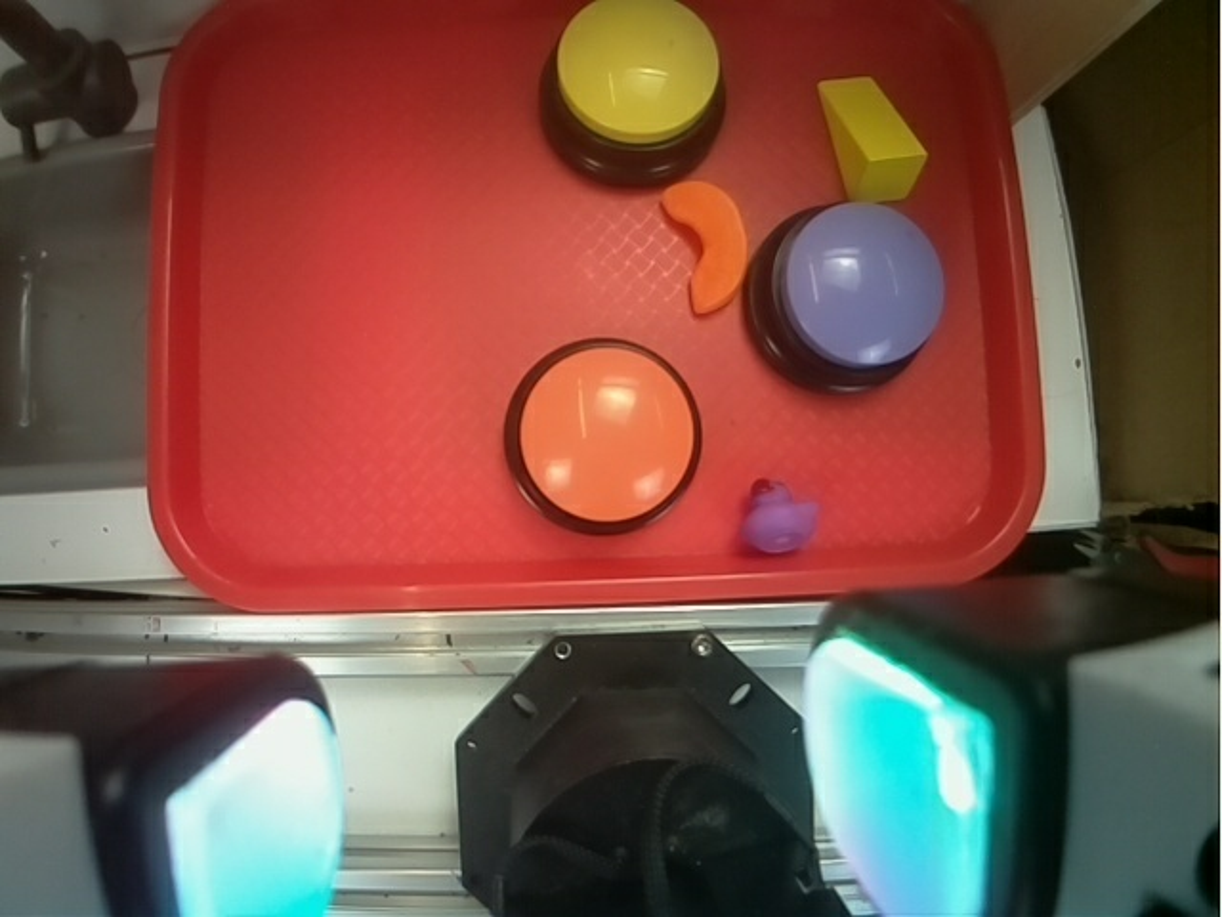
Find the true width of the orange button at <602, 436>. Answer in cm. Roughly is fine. Approx. 8 centimetres.
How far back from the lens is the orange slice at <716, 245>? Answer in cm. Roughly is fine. Approx. 28 centimetres.
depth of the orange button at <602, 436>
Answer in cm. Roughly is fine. Approx. 26 centimetres.
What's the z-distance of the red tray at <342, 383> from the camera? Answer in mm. Approx. 287 millimetres.
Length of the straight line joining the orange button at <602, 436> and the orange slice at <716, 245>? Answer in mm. Approx. 107 millimetres.
